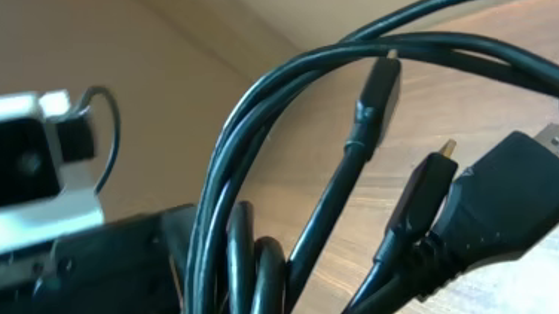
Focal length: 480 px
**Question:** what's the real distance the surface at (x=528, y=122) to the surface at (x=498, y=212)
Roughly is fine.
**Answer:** The vector from the surface at (x=528, y=122) to the surface at (x=498, y=212) has a length of 14 inches.

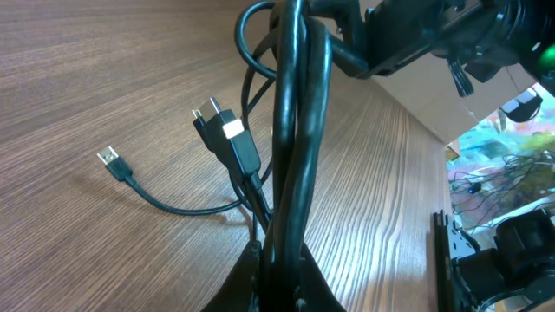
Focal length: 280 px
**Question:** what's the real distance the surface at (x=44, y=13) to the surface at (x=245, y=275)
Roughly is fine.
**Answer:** The vector from the surface at (x=44, y=13) to the surface at (x=245, y=275) has a length of 17 inches.

